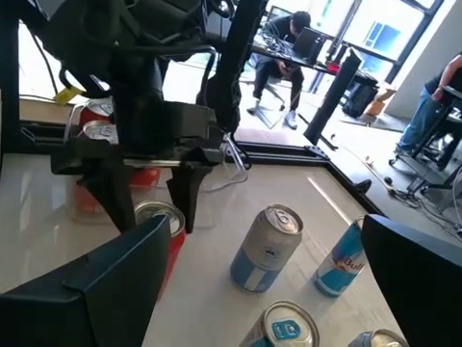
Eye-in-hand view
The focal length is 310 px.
<question>how far do I still have to push forward to be even with the Red Bull can @ (345, 261)
Measure in mm. No need to be exact. Tell me briefly.</question>
<answer>It's 285 mm.</answer>
<question>How far vertically does the Red Bull can @ (345, 261) sit from the gripper's forward line, in the gripper's own frame? Measure in mm. No need to be exact. Tell me briefly.</question>
<answer>Should be 223 mm down.</answer>
<question>The Red Bull can @ (345, 261), relative to the gripper: left side or right side? Tell me briefly.</question>
<answer>Pretty sure it's right.</answer>
